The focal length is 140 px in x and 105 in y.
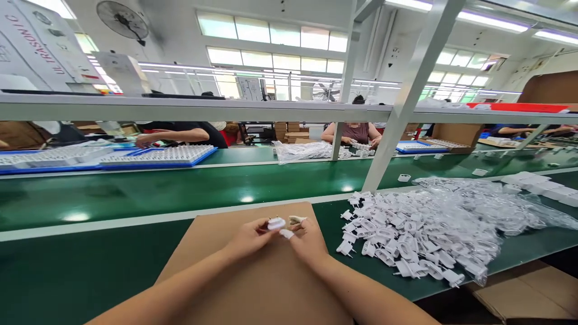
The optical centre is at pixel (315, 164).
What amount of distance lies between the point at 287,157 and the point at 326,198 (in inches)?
19.38

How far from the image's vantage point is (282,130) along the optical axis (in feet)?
10.071

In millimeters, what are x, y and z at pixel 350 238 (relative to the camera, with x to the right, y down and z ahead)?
(101, 282, 405)

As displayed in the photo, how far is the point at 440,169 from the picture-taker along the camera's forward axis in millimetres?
977

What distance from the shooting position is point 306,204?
544 mm

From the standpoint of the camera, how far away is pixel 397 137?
429 millimetres

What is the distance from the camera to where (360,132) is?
1387 millimetres

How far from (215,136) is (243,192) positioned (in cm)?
80.2

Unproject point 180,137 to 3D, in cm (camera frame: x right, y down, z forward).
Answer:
(-84.0, -22.4, 87.4)

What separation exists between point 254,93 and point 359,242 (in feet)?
11.023

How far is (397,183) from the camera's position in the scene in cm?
76.0

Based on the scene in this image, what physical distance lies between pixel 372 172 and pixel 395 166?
1.758 feet

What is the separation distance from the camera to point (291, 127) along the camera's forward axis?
122.61 inches

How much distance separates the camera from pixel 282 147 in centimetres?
102.7

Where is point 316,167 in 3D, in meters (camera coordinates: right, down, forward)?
(0.007, 0.019, 0.899)

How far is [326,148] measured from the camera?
1.054 metres
